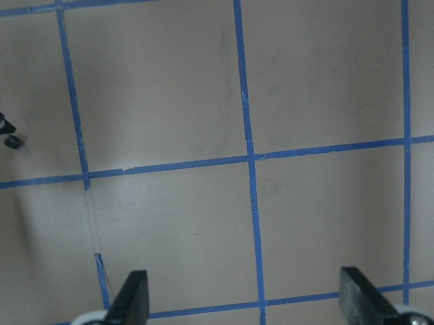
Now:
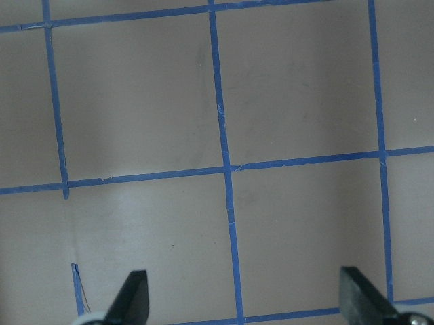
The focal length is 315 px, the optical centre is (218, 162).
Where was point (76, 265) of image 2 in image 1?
[99, 254]
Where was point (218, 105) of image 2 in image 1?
[241, 93]
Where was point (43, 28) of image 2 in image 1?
[54, 10]
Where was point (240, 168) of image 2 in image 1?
[264, 157]
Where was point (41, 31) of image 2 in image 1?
[52, 14]
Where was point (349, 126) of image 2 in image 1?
[375, 114]
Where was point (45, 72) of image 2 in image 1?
[60, 58]
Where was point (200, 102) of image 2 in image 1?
[223, 89]
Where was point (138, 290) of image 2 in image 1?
on the gripper
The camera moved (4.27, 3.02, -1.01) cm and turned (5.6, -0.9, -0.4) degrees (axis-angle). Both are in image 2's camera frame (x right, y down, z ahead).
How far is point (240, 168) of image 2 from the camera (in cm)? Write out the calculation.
In image 1: (264, 157)
Lens distortion: small
With the camera's turn undone = (264, 157) rotated by (-5.6, 0.9, 0.4) degrees = (269, 188)
Parallax in x = 269 - 240 = 29 px
Pixels from centre = 269 - 218 = 51 px
Depth = (focal length * move right - pixels from centre * move ahead) / parallax = (315 * 4.27 - 51 * (-1.01)) / 29 = (1345.05 - (-51.51)) / 29 = 1396.56 / 29 = 48.2 cm
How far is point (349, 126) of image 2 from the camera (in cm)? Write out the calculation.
In image 1: (375, 114)
Lens distortion: small
With the camera's turn undone = (375, 114) rotated by (-5.6, 0.9, 0.4) degrees = (380, 146)
Parallax in x = 380 - 349 = 31 px
Pixels from centre = 380 - 218 = 162 px
Depth = (focal length * move right - pixels from centre * move ahead) / parallax = (315 * 4.27 - 162 * (-1.01)) / 31 = (1345.05 - (-163.62)) / 31 = 1508.67 / 31 = 48.7 cm
